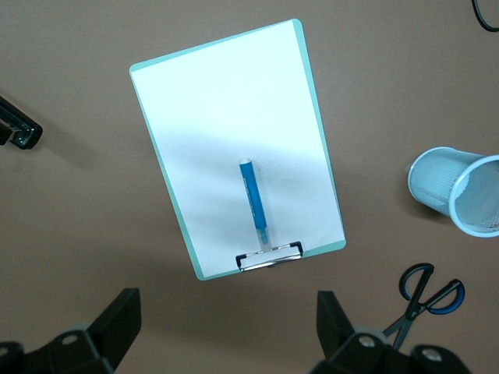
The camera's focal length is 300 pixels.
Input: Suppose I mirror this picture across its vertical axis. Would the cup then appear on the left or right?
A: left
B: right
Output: A
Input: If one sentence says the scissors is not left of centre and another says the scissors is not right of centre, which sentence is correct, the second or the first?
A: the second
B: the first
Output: B
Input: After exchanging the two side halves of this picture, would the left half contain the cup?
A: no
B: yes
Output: B
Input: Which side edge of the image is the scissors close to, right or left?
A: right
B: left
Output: A
